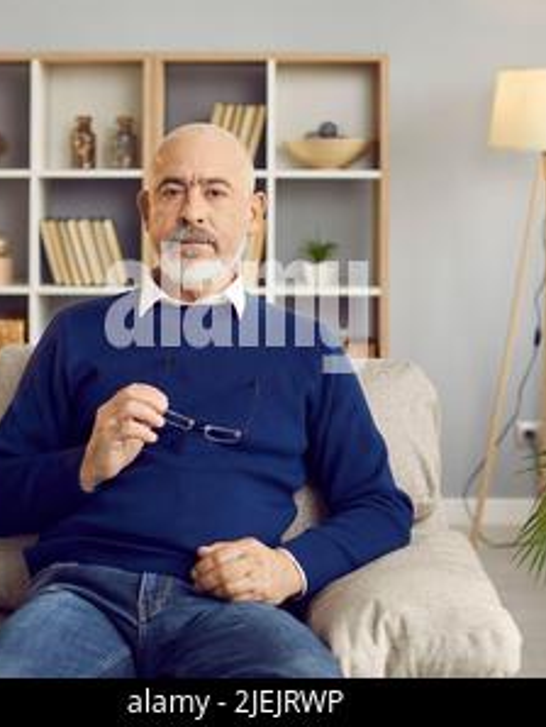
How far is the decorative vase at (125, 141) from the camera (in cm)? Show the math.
Edges: (126, 115), (124, 168)
True span ≈ 17.7 cm
Span in pixels = √((126 - 124)² + (168 - 115)²) = 53 px
Focal length ≈ 1520 px
Depth = focal length × true span / span in pixels = 1520 × 17.7 / 53 = 507.6 cm
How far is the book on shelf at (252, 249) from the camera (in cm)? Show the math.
Edges: (258, 220), (248, 288)
True span ≈ 22.2 cm
Span in pixels = √((258 - 248)² + (288 - 220)²) = 69 px
Depth = focal length × true span / span in pixels = 1520 × 22.2 / 69 = 489.0 cm
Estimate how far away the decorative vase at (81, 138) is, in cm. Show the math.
Edges: (83, 114), (82, 169)
True span ≈ 18.1 cm
Span in pixels = √((83 - 82)² + (169 - 114)²) = 55 px
Depth = focal length × true span / span in pixels = 1520 × 18.1 / 55 = 500.2 cm
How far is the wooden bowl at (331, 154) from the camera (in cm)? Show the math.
Edges: (282, 147), (369, 147)
True span ≈ 28.5 cm
Span in pixels = 369 - 282 = 87 px
Depth = focal length × true span / span in pixels = 1520 × 28.5 / 87 = 497.9 cm
